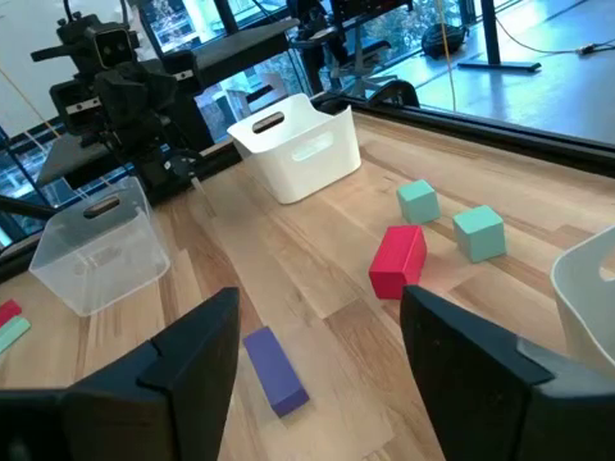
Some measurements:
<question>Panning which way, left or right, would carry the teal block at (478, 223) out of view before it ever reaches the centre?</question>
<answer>Left</answer>
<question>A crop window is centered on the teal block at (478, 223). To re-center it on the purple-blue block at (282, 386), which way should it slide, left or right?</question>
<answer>Left</answer>
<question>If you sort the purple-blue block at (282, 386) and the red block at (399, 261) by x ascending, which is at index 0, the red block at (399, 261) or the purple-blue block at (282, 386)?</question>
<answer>The purple-blue block</answer>
